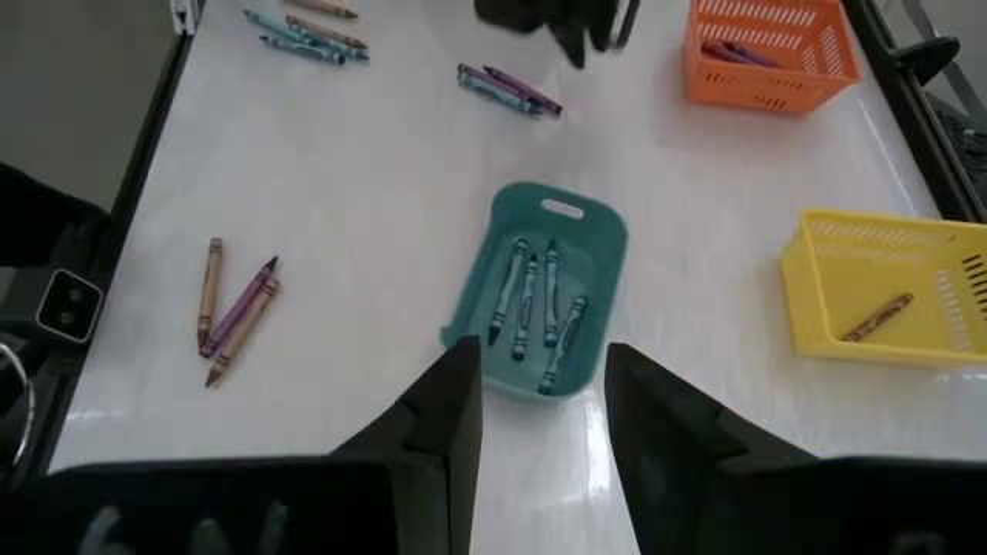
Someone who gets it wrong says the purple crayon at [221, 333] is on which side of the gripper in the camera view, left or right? right
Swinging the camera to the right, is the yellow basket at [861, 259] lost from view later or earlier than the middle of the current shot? later
